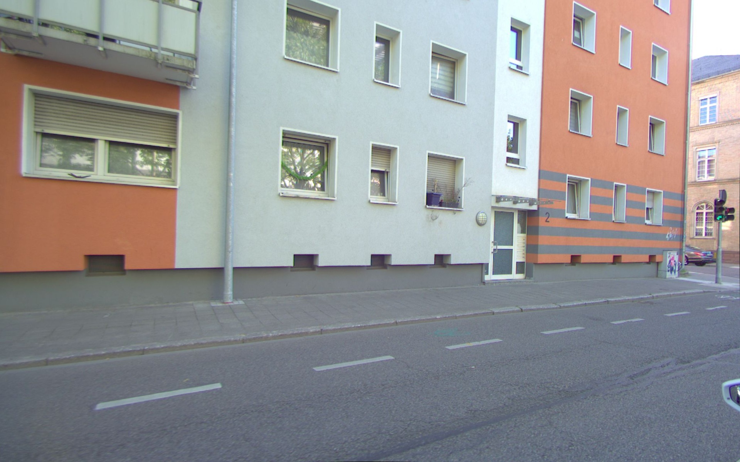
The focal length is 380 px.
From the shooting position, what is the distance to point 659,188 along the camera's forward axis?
1567 cm

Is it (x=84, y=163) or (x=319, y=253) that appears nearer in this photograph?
(x=84, y=163)

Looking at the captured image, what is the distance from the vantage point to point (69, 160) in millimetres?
6434

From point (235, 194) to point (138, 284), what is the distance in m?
2.29

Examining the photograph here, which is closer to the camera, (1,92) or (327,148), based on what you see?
(1,92)

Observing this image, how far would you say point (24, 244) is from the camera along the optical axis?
589 centimetres

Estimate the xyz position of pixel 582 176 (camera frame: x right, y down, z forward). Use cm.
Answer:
(730, -190, 1321)

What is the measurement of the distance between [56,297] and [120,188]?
6.49 feet

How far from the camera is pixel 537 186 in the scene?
11877 mm

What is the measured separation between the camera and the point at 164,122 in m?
7.06

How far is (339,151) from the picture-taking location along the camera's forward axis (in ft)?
27.7

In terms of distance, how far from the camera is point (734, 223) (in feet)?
90.9

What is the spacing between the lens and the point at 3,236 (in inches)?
227

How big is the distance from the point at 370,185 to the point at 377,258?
5.75ft

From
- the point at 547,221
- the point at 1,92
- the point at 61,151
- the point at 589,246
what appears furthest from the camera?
the point at 589,246

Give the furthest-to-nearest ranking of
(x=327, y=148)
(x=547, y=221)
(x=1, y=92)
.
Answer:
1. (x=547, y=221)
2. (x=327, y=148)
3. (x=1, y=92)

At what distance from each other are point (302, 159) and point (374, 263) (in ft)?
9.69

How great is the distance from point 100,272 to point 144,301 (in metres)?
0.85

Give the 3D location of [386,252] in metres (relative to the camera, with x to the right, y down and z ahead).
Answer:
(0.34, 0.45, 9.33)

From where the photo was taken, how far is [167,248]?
687 cm

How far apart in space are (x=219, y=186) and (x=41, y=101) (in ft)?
9.74

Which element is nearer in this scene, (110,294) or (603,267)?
(110,294)

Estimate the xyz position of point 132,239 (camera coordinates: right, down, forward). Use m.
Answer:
(-4.17, 0.09, 6.58)
